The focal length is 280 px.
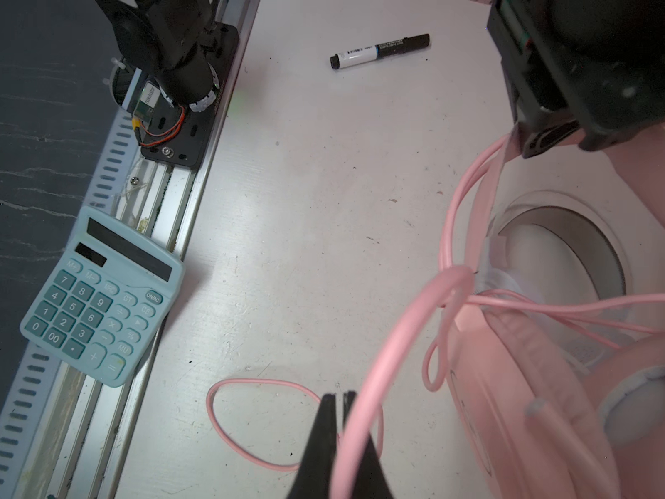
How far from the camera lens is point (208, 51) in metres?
0.38

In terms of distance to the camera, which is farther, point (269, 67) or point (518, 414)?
point (269, 67)

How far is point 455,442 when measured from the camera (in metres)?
0.31

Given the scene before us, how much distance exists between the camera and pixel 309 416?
31.0cm

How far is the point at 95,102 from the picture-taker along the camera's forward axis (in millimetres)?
365

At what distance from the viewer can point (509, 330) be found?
5.35 inches

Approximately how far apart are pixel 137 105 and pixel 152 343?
0.27 metres

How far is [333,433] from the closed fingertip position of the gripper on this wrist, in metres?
0.02

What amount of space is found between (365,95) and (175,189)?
27.5 cm

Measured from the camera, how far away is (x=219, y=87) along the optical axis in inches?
14.48

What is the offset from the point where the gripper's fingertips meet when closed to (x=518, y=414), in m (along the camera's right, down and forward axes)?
(0.077, 0.015, 0.022)

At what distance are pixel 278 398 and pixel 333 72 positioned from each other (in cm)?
39.9

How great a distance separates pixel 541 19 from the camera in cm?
11.9

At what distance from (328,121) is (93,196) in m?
0.30

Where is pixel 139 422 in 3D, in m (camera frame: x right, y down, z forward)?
(-0.204, 0.171, 0.303)

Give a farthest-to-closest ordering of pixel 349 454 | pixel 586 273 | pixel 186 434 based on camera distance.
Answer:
1. pixel 586 273
2. pixel 186 434
3. pixel 349 454

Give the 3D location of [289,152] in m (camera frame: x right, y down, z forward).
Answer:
(-0.056, -0.118, 0.366)

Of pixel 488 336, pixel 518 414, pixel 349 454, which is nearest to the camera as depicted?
pixel 349 454

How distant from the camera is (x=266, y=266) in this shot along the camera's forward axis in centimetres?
33.8

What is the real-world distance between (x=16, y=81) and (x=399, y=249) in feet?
1.72

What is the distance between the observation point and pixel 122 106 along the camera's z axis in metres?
0.37

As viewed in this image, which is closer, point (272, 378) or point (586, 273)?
point (272, 378)

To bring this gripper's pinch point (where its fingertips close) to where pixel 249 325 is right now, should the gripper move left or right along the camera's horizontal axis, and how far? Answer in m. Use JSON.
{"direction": "left", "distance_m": 0.097}

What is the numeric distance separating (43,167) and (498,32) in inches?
18.84

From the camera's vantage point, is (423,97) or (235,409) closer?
(235,409)

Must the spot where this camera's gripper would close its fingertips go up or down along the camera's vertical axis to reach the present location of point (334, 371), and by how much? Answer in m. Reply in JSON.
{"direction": "down", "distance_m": 0.080}

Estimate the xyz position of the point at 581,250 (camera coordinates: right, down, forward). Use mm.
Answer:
(317, 2, 348)
